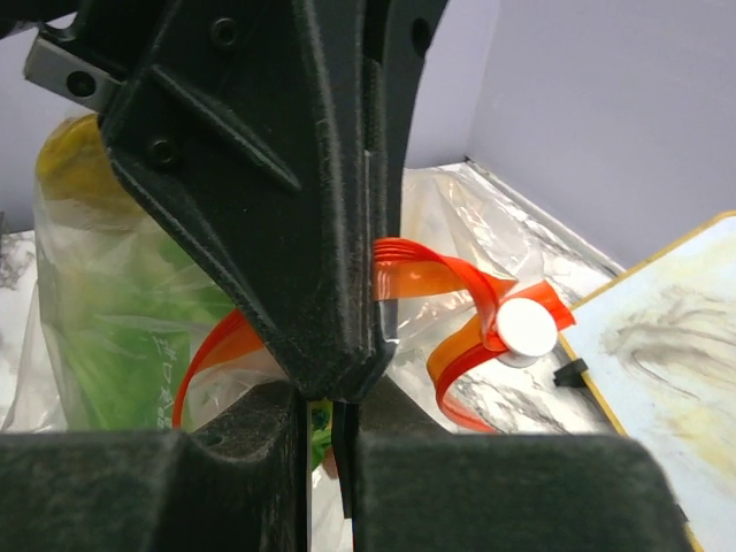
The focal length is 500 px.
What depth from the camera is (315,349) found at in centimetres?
7.9

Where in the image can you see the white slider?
(527, 327)

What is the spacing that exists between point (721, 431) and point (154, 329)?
0.433 meters

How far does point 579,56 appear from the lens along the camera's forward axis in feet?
2.225

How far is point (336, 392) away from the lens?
8.2 centimetres

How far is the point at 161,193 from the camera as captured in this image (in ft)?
0.348

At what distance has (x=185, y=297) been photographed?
0.166 meters

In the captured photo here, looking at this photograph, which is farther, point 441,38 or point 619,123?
point 441,38

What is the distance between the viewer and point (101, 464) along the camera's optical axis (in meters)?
0.032

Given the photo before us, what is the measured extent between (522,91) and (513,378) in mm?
489

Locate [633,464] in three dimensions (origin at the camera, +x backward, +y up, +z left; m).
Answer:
(-0.033, -0.012, -0.018)

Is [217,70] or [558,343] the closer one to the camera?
[217,70]

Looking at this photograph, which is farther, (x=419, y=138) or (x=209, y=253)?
(x=419, y=138)

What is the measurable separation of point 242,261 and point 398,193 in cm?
3.2

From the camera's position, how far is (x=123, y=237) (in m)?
0.173

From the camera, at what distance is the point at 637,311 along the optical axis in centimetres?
49.2

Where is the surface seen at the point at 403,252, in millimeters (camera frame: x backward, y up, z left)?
(-87, 4, -6)

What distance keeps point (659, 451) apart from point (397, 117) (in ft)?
1.408
